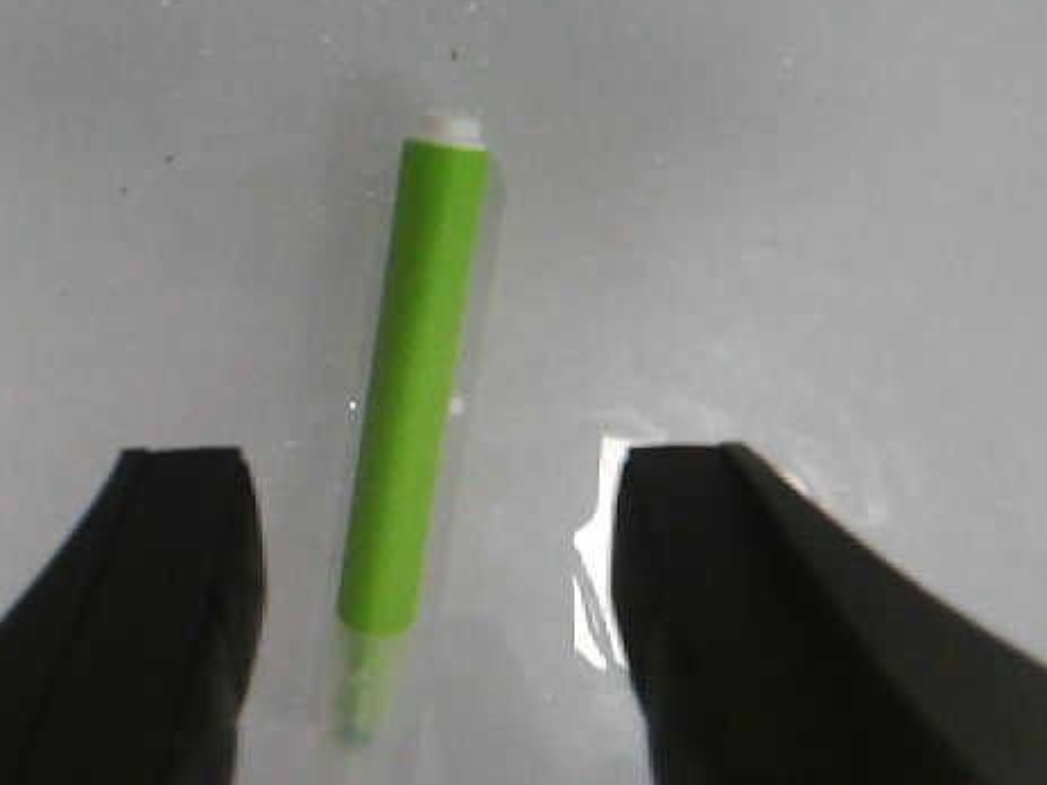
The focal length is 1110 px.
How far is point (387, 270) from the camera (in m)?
0.209
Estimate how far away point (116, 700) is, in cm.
7.7
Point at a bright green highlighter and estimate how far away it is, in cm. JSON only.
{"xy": [444, 159], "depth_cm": 19.9}
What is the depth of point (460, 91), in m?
0.215
